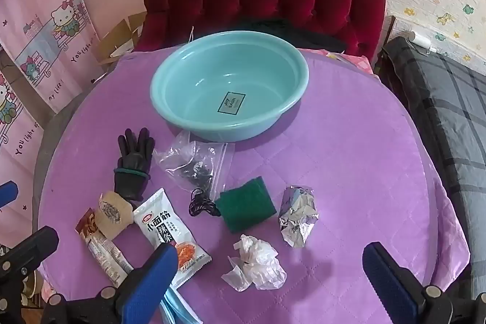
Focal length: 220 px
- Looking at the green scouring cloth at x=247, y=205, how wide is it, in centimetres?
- about 8 cm
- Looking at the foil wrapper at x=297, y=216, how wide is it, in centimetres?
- about 5 cm
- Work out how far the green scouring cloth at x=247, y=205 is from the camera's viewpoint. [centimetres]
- about 32 cm
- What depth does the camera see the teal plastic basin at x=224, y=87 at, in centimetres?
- about 44 cm
